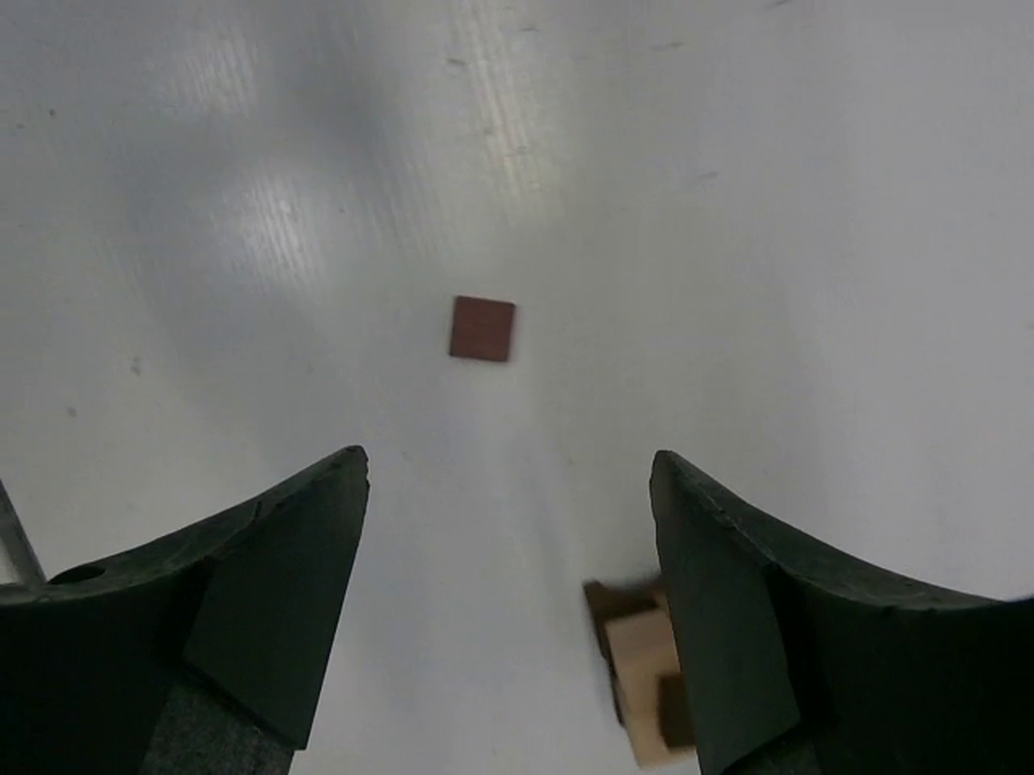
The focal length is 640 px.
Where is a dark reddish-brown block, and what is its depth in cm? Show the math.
Location: (482, 323)
Edges: (478, 358), (486, 299)
Size in pixels = √((486 - 478)² + (358 - 299)²) = 60 px
Physical size ≈ 3.0 cm
Depth = focal length · physical size / size in pixels = 640 · 3.0 / 60 = 32.0 cm
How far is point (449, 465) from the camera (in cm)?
33.4
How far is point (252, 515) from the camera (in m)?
0.10
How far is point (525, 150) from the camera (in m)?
0.31
